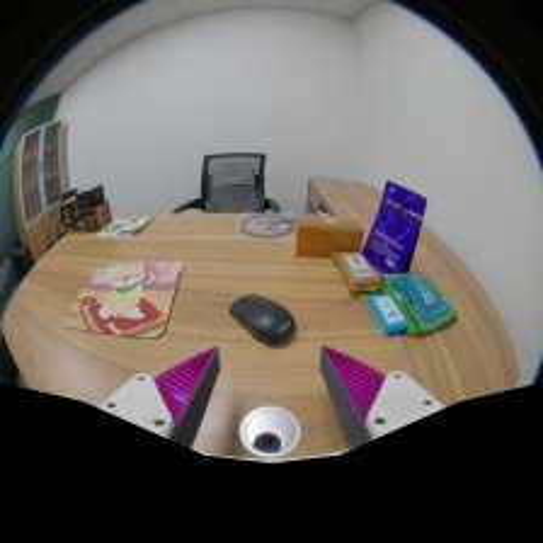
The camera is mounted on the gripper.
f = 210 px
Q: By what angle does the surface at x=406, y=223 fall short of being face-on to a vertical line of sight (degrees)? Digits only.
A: 80
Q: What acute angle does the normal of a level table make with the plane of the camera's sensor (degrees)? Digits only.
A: 36
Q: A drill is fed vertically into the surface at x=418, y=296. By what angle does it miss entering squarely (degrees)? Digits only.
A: 5
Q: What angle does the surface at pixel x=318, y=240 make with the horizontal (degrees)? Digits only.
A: 88
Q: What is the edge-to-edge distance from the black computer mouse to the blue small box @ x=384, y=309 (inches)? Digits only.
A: 6
